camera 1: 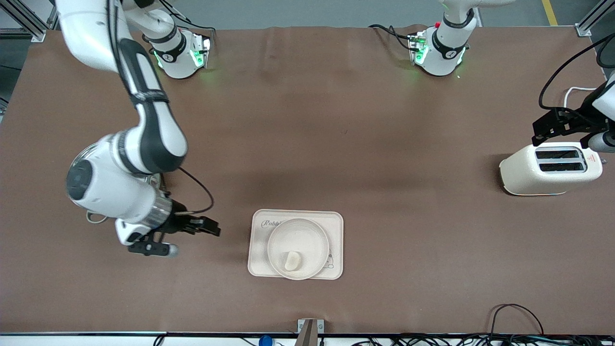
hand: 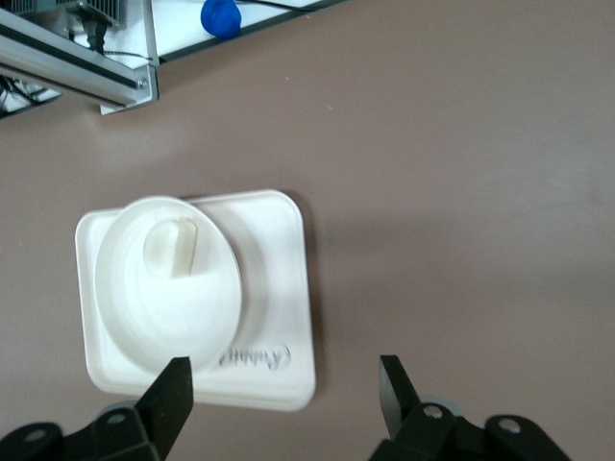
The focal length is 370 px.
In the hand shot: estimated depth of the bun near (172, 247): 14.7 inches
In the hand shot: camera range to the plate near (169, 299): 16.8 inches
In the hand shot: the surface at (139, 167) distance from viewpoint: 17.2 inches
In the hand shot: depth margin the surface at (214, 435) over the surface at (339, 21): 2.7 inches
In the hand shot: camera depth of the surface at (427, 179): 13.0 inches
